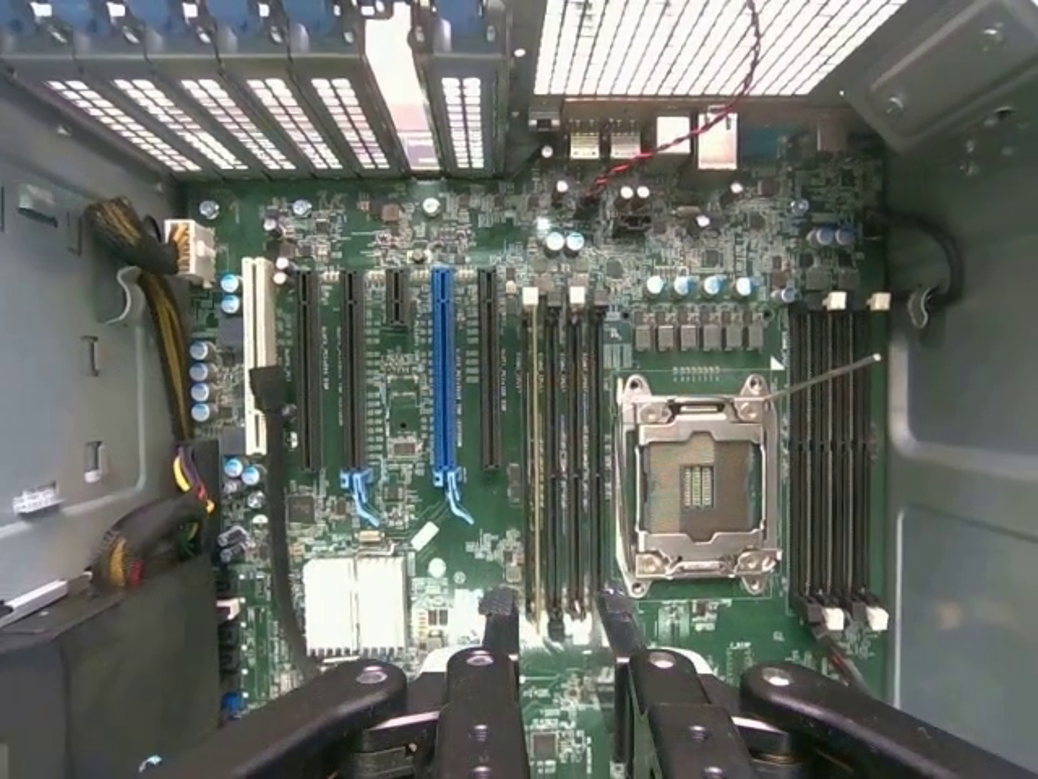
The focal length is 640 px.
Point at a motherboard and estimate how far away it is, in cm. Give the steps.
Position in the image: (542, 364)
Edges: (223, 492), (883, 445)
Apparent span = √((883 - 223)² + (492 - 445)²) = 662 px
True span ≈ 30.5 cm
Distance from the camera = focal length × true span / apparent span = 640 × 30.5 / 662 = 29.5 cm
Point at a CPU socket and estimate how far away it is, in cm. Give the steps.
Position in the image: (698, 458)
Edges: (695, 396), (697, 579)
Apparent span = √((697 - 695)² + (579 - 396)²) = 183 px
True span ≈ 8.5 cm
Distance from the camera = focal length × true span / apparent span = 640 × 8.5 / 183 = 29.7 cm
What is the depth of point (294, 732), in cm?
8.2
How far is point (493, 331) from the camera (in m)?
0.290
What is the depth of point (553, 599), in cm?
29.5
